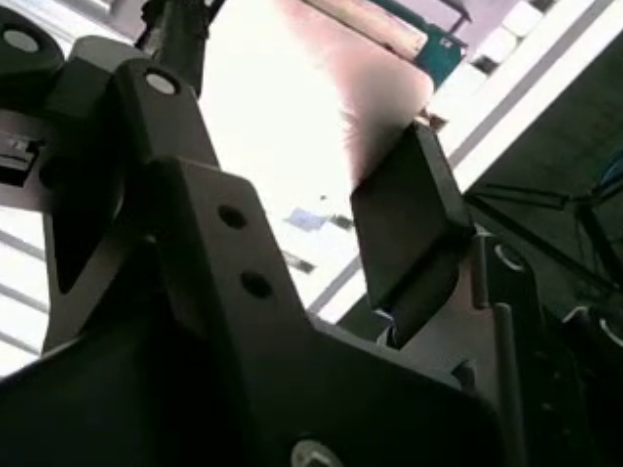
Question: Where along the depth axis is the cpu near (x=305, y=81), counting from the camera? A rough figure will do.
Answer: The cpu near (x=305, y=81) has a depth from the camera of 6 inches.

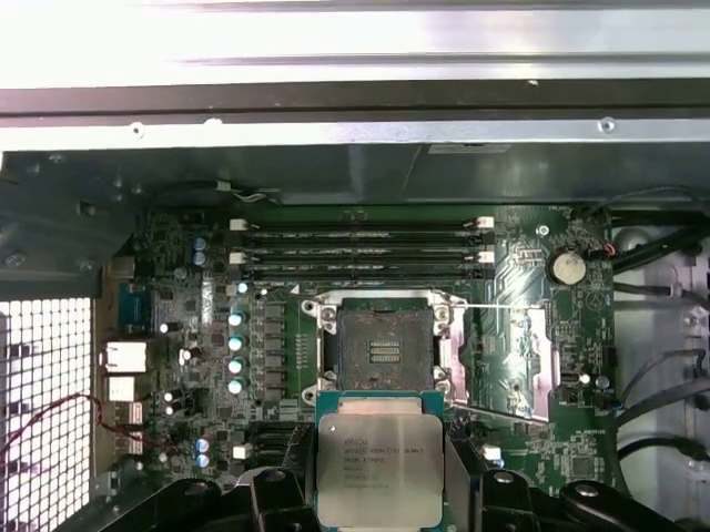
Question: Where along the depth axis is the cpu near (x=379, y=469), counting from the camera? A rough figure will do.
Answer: The cpu near (x=379, y=469) has a depth from the camera of 6 inches.

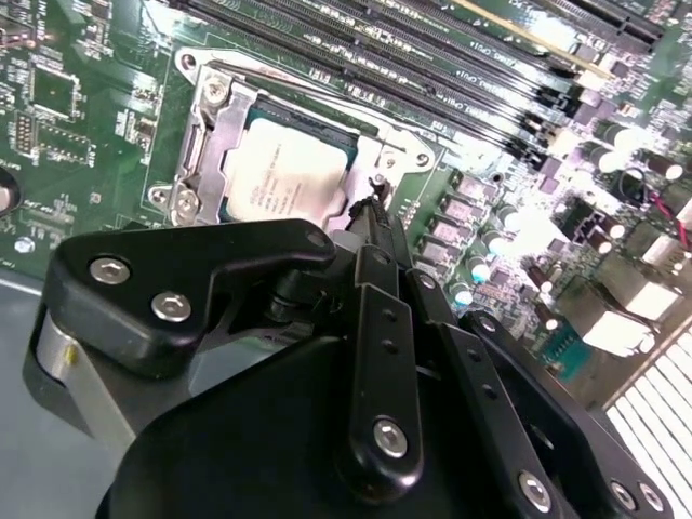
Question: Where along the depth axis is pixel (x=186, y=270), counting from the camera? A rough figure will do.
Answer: Pixel (x=186, y=270) has a depth from the camera of 3 inches.

